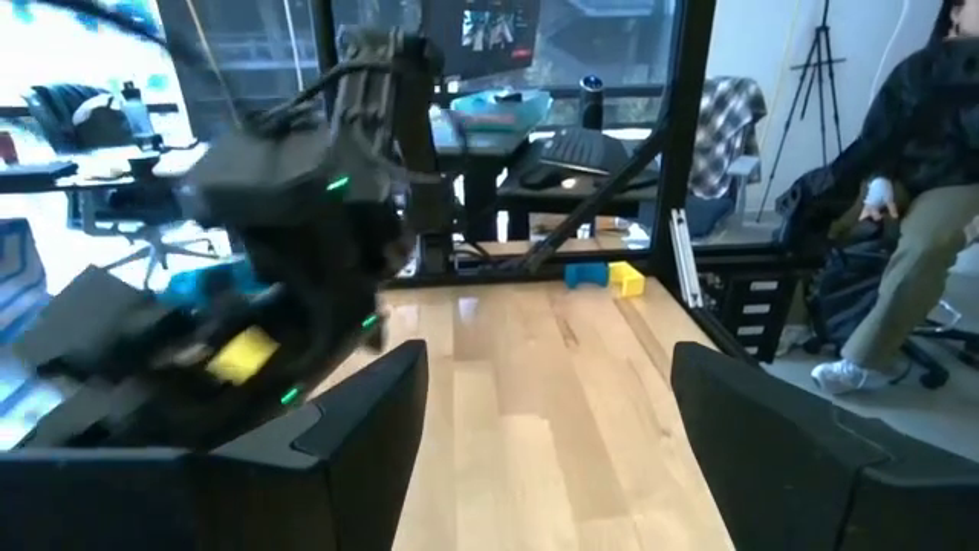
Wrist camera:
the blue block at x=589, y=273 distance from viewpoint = 77.1cm.
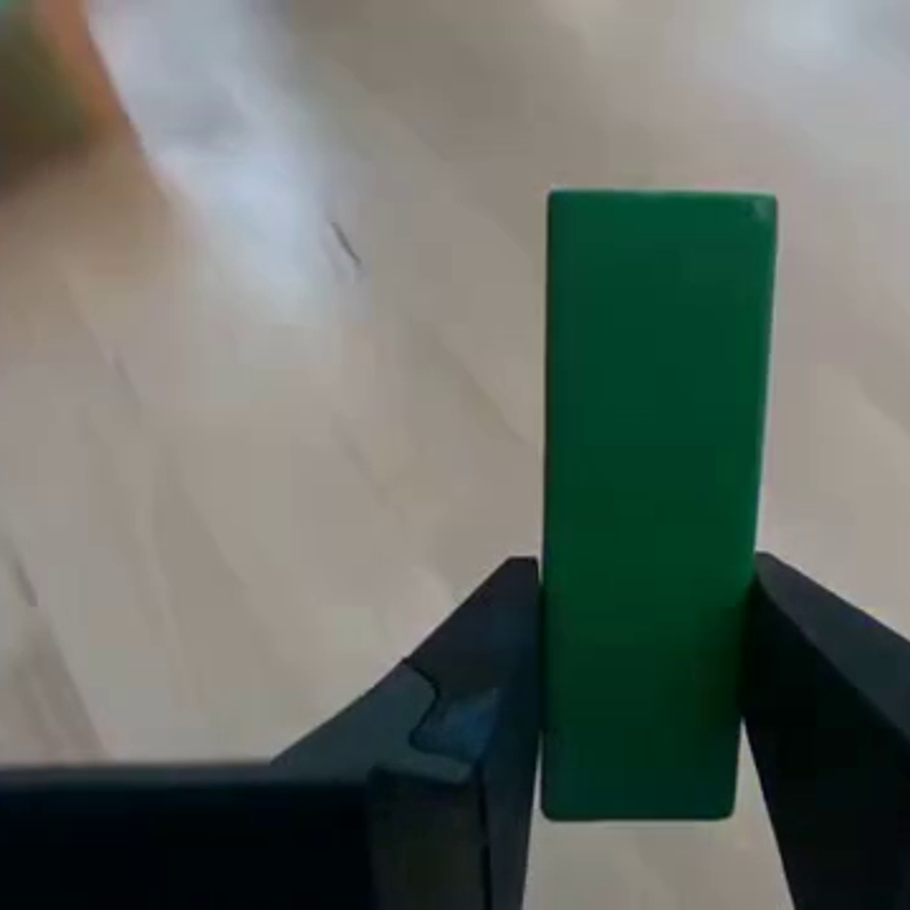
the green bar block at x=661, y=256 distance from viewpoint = 9.0cm.
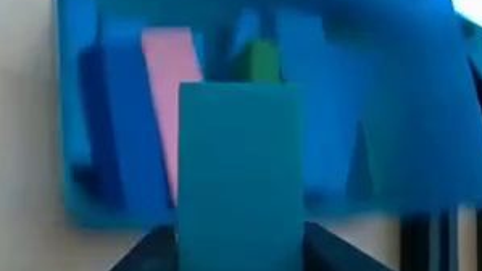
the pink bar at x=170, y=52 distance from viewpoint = 23.0cm.
